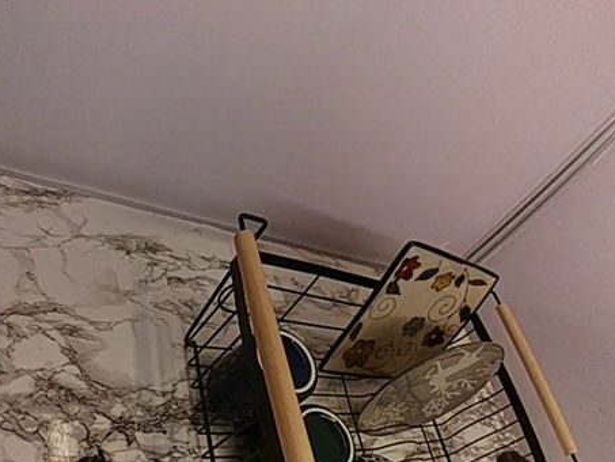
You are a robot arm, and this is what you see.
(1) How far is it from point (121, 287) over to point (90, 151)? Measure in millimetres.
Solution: Best guess: 187 millimetres.
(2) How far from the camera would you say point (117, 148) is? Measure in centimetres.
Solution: Estimated at 55.8 centimetres.
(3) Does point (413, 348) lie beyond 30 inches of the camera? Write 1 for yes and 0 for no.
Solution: 0
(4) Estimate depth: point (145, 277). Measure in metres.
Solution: 0.540 metres.
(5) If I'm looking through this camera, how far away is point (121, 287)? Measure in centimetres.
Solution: Depth: 50.7 centimetres.
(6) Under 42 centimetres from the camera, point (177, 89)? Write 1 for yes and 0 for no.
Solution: 0
